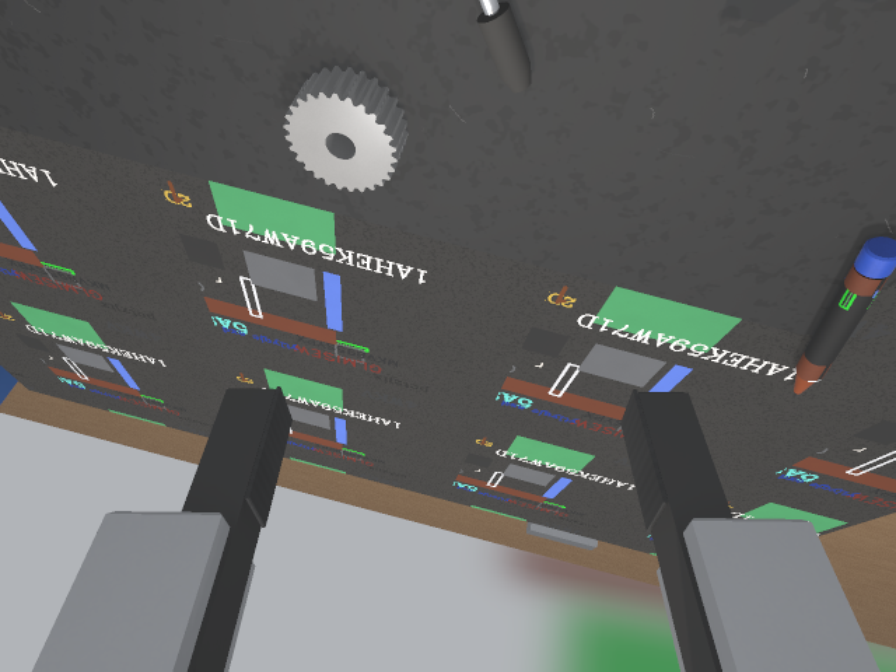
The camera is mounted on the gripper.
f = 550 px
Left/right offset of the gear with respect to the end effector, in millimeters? left 44 mm
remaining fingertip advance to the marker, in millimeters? approx. 115 mm
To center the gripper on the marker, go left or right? right
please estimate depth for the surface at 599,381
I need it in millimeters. approx. 391 mm
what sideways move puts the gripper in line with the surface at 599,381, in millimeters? right 103 mm
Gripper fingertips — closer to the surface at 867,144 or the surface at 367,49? the surface at 367,49
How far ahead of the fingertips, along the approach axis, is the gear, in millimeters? approx. 143 mm
